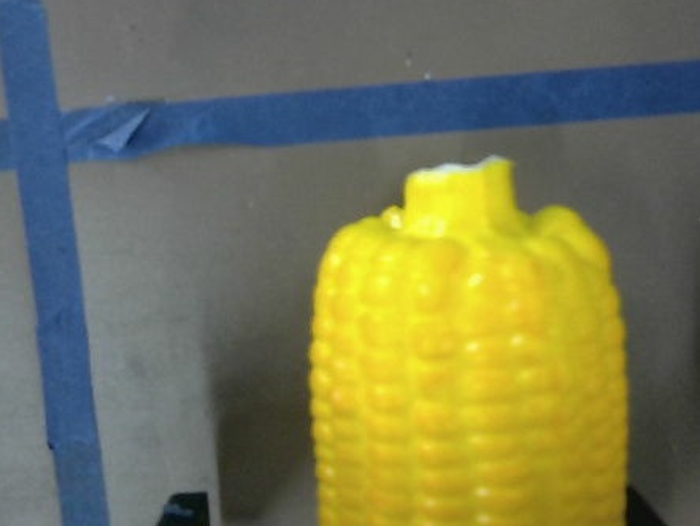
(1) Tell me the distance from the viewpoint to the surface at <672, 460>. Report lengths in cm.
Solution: It's about 15.4 centimeters away.
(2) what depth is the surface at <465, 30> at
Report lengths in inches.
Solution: The surface at <465, 30> sits about 5.5 inches away.
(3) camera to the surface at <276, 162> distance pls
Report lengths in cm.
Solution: Depth: 14.4 centimeters.
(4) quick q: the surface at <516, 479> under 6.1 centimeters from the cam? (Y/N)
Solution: N
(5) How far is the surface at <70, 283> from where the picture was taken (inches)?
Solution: The surface at <70, 283> sits about 5.8 inches away.
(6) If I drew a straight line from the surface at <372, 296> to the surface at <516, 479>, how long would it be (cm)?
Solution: Close to 3.3 centimeters.
